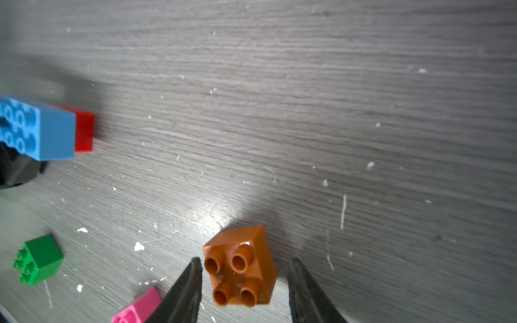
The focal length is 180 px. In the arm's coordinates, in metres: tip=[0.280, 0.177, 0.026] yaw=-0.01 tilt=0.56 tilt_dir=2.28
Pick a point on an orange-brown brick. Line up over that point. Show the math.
Orange-brown brick: at (241, 273)
Spot straight below the gripper: (250, 266)
Error right in the picture: about -0.004 m
Error up in the picture: about -0.002 m
Picture right, in the arm's axes = (cos(yaw), sin(yaw)) = (cos(-0.01), sin(-0.01)) = (1.000, -0.010)
Picture up, in the arm's axes = (-sin(yaw), cos(yaw)) = (0.010, 1.000)
Move = error right * picture right + error up * picture up = -0.004 * (1.000, -0.010) + (-0.002) * (0.010, 1.000) = (-0.004, -0.002) m
Target = tip + move = (0.280, 0.177) + (-0.004, -0.002) = (0.276, 0.175) m
Distance to move = sqrt((-0.004)^2 + (-0.002)^2) = 0.004 m
Lined up already (within 0.02 m)? 0.004 < 0.02, so yes
